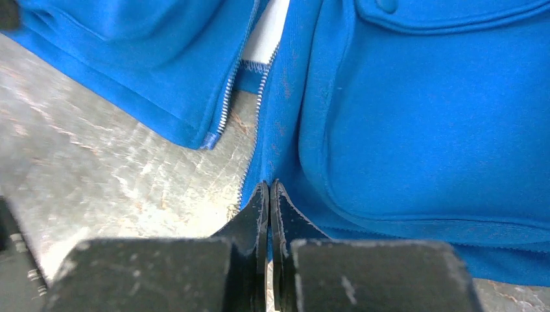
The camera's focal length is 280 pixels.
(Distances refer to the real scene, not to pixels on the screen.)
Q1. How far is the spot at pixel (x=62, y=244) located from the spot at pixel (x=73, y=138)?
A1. Approximately 8 centimetres.

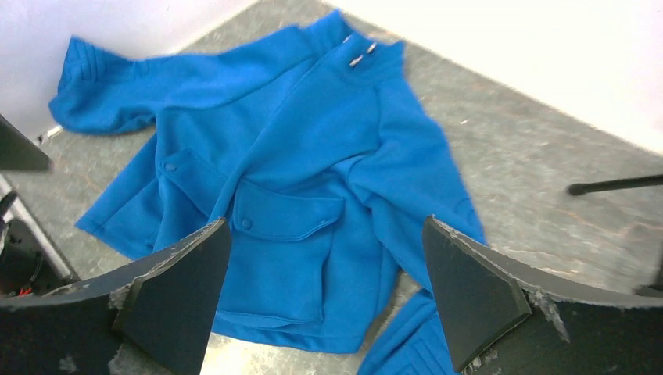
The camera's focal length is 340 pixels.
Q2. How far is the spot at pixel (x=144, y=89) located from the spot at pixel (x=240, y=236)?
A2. Approximately 37 centimetres.

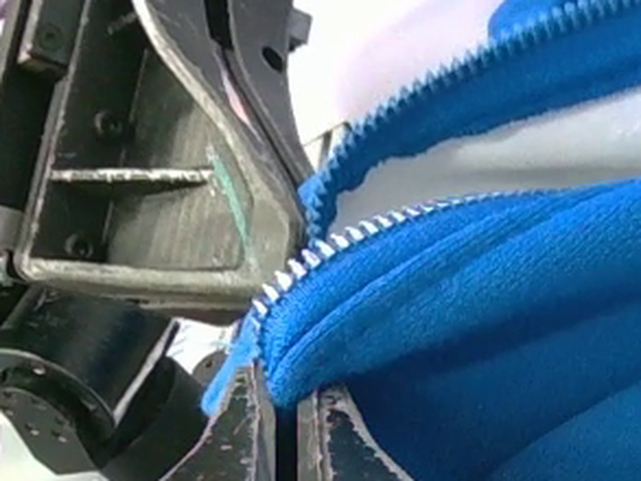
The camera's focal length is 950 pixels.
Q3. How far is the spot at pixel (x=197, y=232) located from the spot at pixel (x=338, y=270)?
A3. Approximately 6 centimetres.

